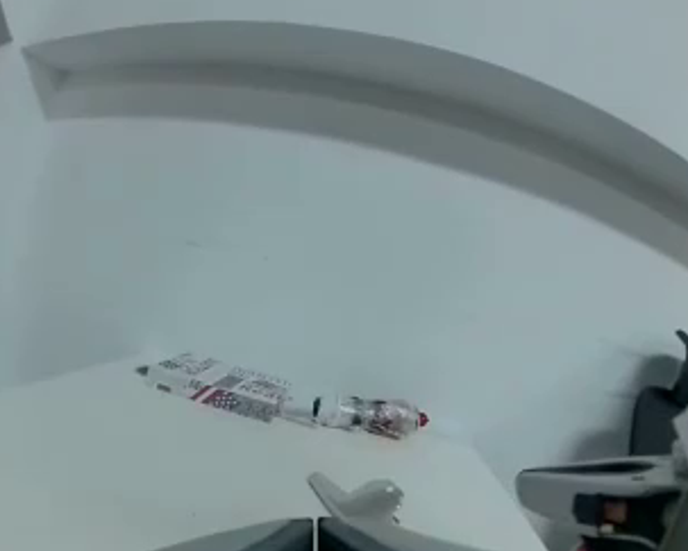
How far off is point column 591, row 515 from whoever took this picture in centimeters? Reply in plain English. The depth is 14.5 cm.
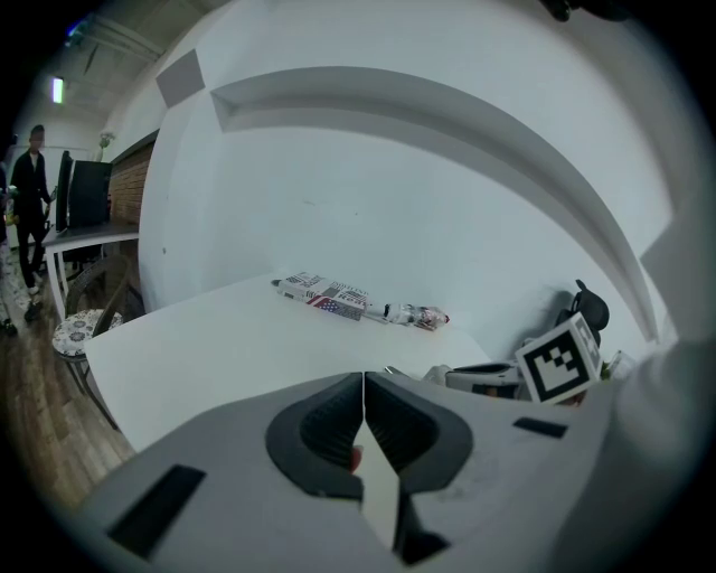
How far off is point column 330, row 131 from whoever took this picture in centimeters? Reply in plain English. The depth is 47.8 cm.
